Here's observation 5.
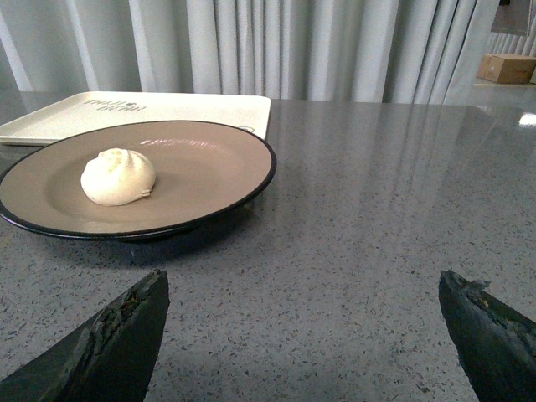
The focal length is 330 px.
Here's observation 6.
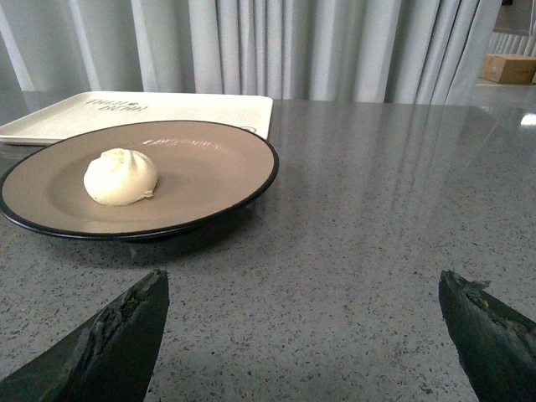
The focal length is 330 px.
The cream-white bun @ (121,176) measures 5.8 cm across.
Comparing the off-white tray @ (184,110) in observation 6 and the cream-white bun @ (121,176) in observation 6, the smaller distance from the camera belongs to the cream-white bun.
